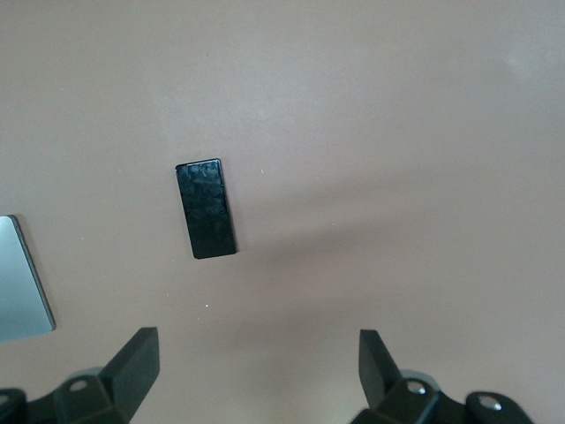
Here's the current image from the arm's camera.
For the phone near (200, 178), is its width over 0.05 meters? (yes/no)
Yes
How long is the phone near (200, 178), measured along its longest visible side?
0.156 meters
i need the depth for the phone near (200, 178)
0.543 meters
